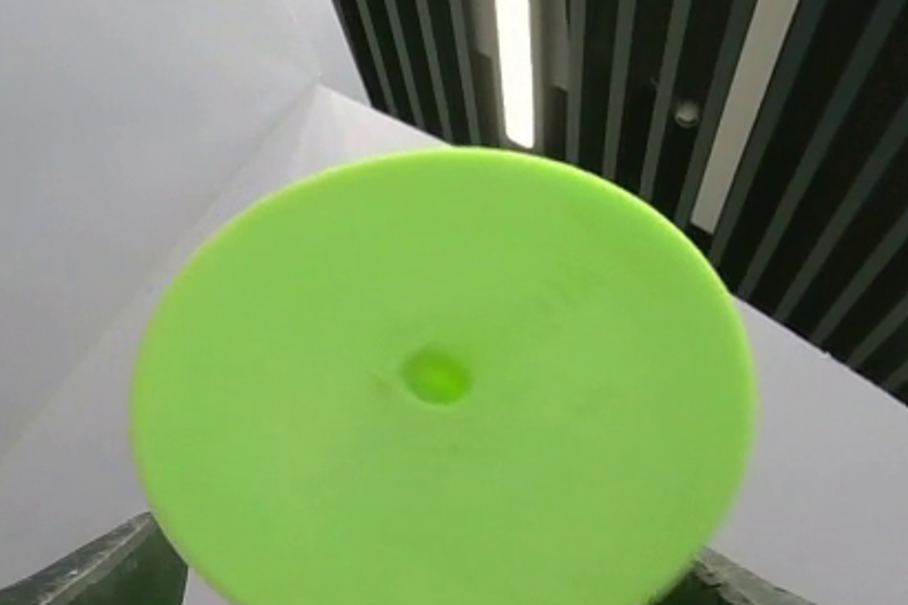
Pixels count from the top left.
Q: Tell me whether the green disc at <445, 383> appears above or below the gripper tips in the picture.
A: above
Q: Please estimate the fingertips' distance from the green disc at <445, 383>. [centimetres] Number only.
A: 5.3
